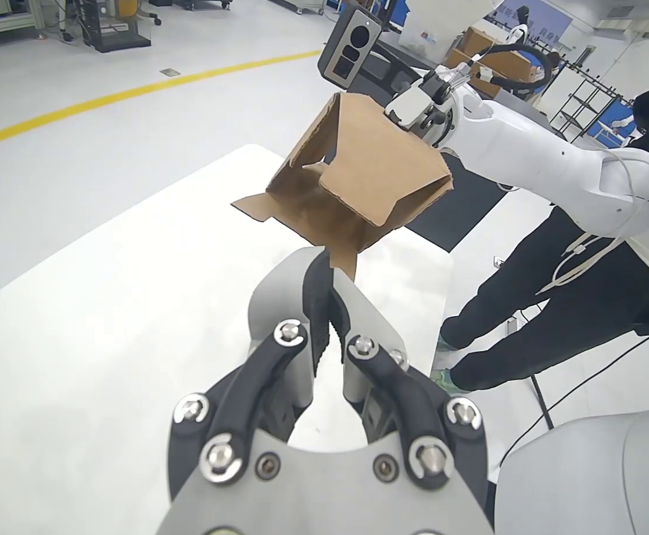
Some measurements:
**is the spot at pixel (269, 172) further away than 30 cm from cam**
yes

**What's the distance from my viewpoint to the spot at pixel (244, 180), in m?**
0.622 m

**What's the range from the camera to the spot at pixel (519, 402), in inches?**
51.8 in

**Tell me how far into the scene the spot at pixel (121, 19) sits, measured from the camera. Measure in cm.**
206.9 cm

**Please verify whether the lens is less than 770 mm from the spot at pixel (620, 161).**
yes

